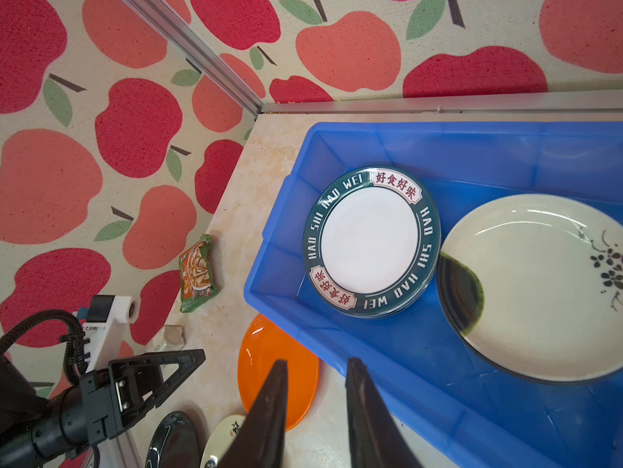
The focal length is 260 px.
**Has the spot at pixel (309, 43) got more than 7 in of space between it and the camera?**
yes

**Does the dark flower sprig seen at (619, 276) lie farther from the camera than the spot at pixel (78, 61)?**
no

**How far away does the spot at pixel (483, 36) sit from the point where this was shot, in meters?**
0.288 m

